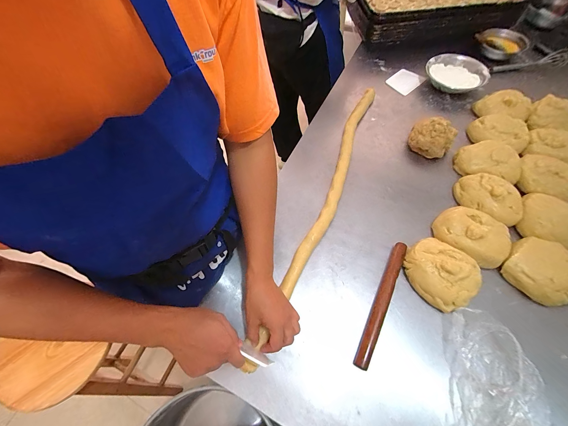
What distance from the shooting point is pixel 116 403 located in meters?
1.08

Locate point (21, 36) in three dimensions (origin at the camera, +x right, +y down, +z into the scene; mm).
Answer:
(-169, -114, 158)

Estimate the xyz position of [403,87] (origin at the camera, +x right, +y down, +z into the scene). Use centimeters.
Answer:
(42.8, -44.9, 89.1)

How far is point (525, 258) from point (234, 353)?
62.0 cm

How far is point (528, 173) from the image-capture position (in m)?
0.63

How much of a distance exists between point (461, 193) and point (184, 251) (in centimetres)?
65.7

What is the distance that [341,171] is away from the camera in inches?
26.81

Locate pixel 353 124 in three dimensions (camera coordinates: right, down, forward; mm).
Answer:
(211, -270, 756)

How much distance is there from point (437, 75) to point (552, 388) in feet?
2.79

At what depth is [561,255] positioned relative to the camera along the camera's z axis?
0.52 m

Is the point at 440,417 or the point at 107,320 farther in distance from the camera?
the point at 440,417

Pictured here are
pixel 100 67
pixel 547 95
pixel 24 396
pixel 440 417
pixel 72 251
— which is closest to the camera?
pixel 100 67

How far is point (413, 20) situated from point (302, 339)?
109.6cm

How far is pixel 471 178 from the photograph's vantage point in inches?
24.79

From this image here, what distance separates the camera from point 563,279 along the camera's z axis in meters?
0.49

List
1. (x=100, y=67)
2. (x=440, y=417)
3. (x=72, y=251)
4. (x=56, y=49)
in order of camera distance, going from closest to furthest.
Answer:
(x=56, y=49) → (x=100, y=67) → (x=72, y=251) → (x=440, y=417)

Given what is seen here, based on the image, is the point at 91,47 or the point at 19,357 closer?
the point at 91,47

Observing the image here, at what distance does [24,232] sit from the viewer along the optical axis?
0.790 feet

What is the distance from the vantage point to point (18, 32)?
0.514 ft

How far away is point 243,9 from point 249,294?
41.7 cm

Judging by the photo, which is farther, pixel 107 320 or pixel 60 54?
pixel 107 320

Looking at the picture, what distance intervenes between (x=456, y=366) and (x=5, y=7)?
0.71 meters

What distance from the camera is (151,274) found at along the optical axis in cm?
39.5
